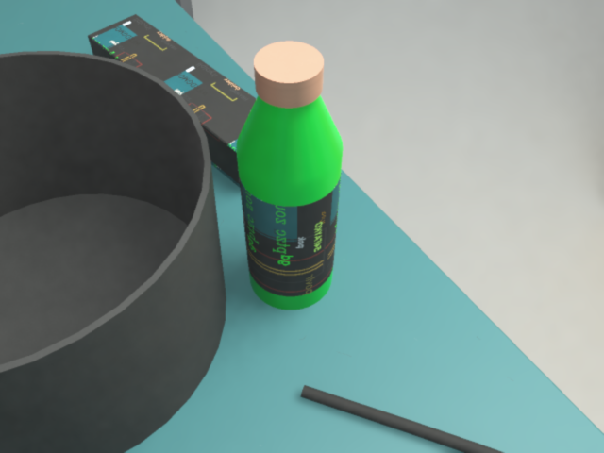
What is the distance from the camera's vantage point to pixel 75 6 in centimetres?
57.6

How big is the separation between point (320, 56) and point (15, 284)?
0.785 ft

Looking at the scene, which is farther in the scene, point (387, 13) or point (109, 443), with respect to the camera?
point (387, 13)

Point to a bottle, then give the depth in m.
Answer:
[290, 178], 0.276 m

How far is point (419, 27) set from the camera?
2192 mm

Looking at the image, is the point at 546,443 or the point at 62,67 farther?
the point at 62,67

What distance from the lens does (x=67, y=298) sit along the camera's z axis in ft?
1.186

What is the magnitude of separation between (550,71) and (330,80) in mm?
749

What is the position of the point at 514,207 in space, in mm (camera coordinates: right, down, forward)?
(581, -53, 1639)

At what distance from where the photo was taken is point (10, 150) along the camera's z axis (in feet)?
1.227

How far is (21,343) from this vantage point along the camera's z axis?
0.342 metres

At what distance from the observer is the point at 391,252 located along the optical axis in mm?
391

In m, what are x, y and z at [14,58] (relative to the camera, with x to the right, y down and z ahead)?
(-0.159, -0.093, 0.332)

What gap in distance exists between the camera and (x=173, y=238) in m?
0.392

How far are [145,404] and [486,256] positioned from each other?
135.8cm

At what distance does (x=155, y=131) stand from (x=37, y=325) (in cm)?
13.2

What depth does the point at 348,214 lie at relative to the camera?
41.1cm

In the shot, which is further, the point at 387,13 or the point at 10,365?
the point at 387,13
